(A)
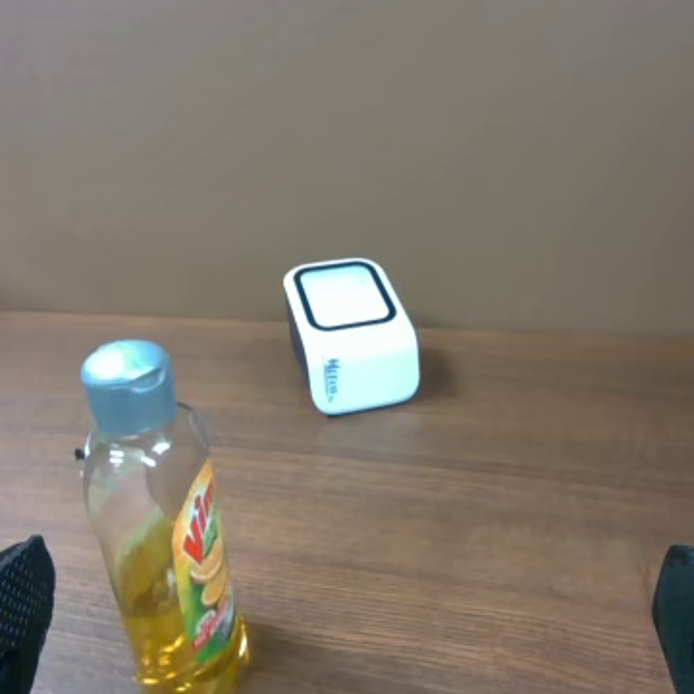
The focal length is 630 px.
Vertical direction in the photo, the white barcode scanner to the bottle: down.
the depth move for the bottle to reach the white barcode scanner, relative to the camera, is farther
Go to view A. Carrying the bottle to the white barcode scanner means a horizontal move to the right in the frame.
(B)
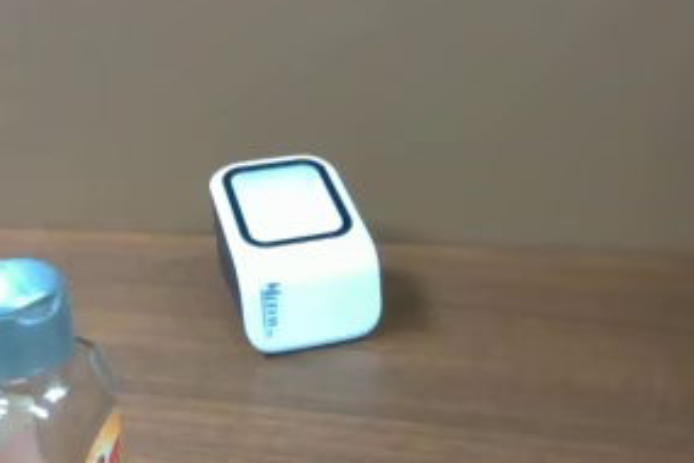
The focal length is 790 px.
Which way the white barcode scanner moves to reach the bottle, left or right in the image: left.
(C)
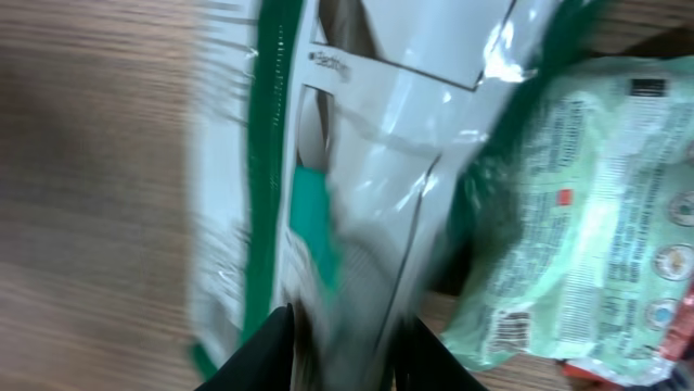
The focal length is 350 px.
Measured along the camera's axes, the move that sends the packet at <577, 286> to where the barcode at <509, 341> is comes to 0.8 in to the left, 0.9 in down and 0.3 in forward.
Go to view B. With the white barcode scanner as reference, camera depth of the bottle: closer.
